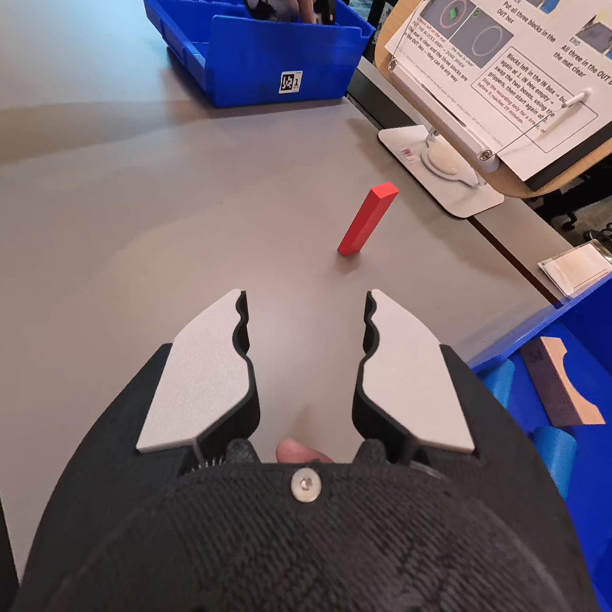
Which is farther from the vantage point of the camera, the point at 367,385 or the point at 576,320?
the point at 576,320

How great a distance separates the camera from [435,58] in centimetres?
33.5

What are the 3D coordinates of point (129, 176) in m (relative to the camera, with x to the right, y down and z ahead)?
(-0.201, -0.148, 0.292)

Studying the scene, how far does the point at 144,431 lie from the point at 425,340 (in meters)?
0.09

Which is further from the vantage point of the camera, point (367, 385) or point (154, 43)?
point (154, 43)

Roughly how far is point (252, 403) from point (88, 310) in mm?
224

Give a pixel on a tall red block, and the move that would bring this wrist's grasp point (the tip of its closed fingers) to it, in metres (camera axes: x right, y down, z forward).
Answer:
(367, 221), offset (0.063, -0.080, 0.121)

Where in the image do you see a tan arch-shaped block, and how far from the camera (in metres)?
[569,387], 0.263 metres

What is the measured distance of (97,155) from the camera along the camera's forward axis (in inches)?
11.63

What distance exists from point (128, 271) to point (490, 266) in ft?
1.51

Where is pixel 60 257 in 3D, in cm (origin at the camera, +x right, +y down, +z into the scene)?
(-22.2, -4.4, 23.2)

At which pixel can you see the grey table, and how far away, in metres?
(133, 213), 0.272 metres

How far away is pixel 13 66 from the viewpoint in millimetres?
325

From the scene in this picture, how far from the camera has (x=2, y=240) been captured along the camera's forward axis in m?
0.23

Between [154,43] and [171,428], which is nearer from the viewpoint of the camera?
[171,428]

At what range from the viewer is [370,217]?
10.39 inches

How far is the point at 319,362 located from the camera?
24.7cm

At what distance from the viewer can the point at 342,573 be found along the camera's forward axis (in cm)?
4.0

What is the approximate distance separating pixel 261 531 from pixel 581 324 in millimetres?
470

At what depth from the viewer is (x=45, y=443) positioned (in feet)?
0.57

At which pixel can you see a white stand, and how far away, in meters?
(440, 164), 0.454 meters
